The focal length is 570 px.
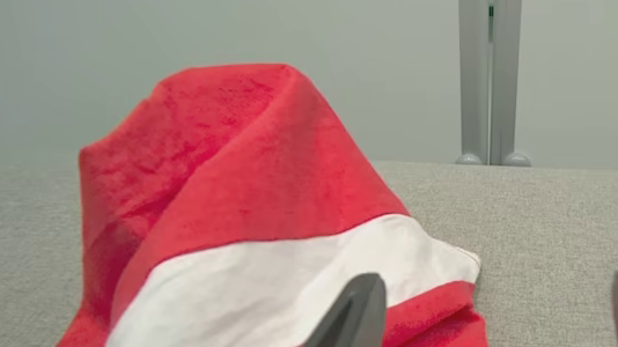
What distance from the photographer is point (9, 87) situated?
96.3cm

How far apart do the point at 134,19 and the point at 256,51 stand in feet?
0.537

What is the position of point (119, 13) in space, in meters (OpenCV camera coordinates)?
(-0.230, -0.201, 0.853)

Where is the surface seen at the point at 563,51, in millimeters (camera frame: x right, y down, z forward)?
(310, -157, 679)

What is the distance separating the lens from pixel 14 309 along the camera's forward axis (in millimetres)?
333

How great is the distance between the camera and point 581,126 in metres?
0.707

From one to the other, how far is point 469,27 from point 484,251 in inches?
18.05

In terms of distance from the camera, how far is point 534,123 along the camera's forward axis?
729mm

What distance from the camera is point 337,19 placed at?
0.756 meters

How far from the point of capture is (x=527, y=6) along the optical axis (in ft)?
2.213

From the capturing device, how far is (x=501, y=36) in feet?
2.285

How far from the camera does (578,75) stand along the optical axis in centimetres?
68.3

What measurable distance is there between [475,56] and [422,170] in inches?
12.95

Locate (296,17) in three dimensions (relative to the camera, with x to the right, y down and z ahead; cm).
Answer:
(-0.9, -19.2, 77.4)

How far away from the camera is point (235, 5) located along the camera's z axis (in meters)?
0.795
